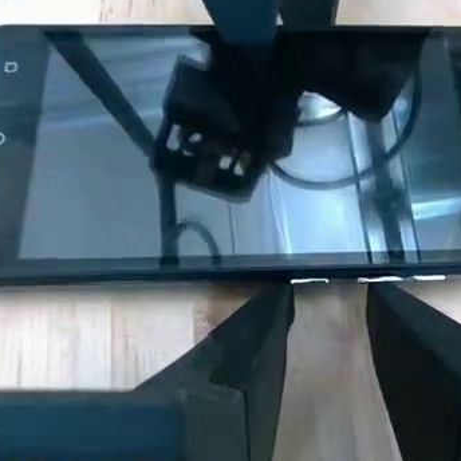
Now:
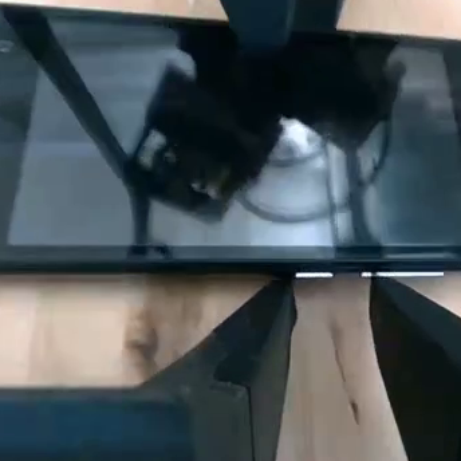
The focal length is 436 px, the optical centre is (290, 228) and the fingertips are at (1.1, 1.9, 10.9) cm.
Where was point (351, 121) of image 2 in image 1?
[361, 105]
